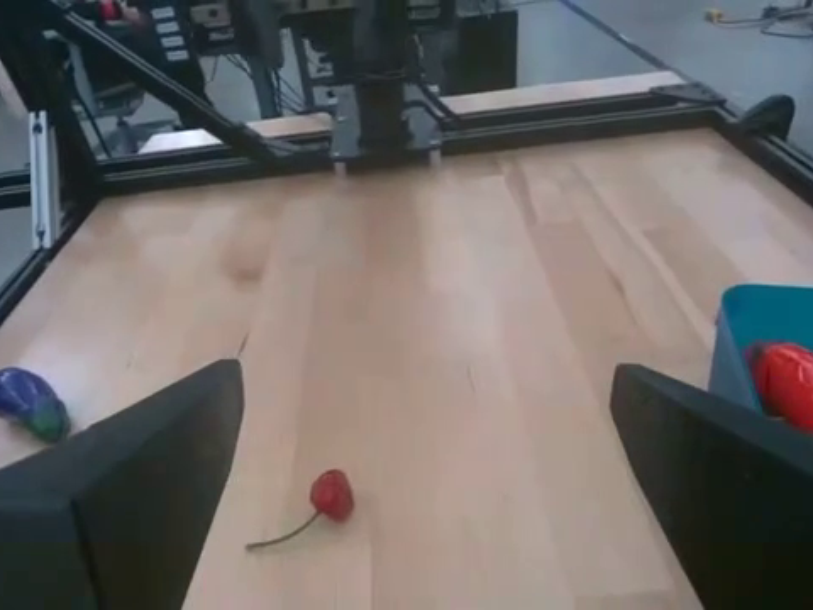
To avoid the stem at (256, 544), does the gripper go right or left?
right
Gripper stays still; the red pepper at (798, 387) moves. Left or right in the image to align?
left
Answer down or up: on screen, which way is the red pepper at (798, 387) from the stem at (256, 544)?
up
